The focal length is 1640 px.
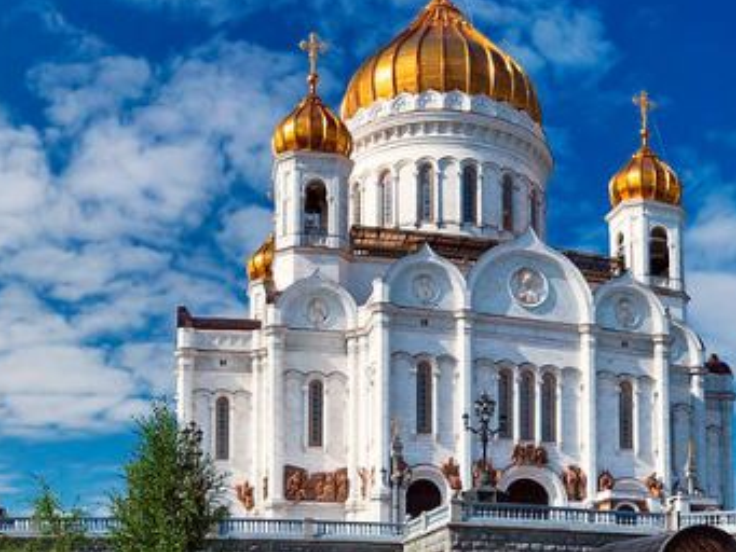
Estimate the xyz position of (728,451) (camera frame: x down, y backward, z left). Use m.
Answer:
(6.65, -61.43, -13.62)

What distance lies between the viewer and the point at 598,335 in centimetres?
5705

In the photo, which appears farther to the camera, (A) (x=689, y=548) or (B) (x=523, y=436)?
(B) (x=523, y=436)

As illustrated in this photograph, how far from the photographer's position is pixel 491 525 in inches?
1670

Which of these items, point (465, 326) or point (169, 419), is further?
point (465, 326)

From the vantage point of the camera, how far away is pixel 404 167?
63136 mm

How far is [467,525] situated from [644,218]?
23350mm

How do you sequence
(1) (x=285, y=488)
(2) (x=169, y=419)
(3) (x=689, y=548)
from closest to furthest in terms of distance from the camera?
(2) (x=169, y=419), (3) (x=689, y=548), (1) (x=285, y=488)

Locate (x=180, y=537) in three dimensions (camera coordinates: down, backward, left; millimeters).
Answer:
(4365, -27565, 3117)

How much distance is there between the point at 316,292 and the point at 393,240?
544 centimetres

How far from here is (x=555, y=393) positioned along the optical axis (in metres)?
56.2

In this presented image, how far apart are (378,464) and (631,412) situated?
9870mm

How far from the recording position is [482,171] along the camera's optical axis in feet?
208

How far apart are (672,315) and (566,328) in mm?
6319

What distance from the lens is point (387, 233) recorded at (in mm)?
61134

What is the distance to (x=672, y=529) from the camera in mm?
43600

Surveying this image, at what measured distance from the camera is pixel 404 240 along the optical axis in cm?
6069

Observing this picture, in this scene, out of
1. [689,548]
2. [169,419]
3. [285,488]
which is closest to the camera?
[169,419]

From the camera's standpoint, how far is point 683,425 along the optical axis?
58876mm

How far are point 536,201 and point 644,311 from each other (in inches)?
347

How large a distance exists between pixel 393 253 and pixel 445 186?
4.69m

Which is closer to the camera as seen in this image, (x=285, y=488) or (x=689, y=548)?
(x=689, y=548)

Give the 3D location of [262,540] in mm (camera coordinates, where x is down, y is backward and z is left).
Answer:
(7051, -44036, 2811)
